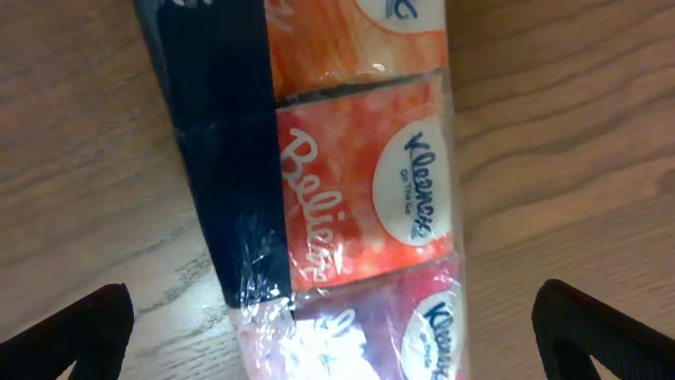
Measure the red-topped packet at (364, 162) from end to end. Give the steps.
Physical size ≈ 4.9 cm
Endpoints: (357, 94), (376, 274)
Size in pixels = √((376 − 357)² + (274 − 94)²) = 181 px
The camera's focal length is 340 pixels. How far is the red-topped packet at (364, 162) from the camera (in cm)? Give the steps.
Distance from the camera = focal length × physical size / size in pixels = 340 × 4.9 / 181 = 9.2 cm
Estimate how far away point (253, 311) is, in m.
0.094
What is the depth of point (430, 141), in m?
0.088
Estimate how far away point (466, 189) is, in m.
0.152
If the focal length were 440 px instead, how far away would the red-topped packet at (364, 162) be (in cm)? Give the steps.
Distance from the camera = focal length × physical size / size in pixels = 440 × 4.9 / 181 = 11.9 cm
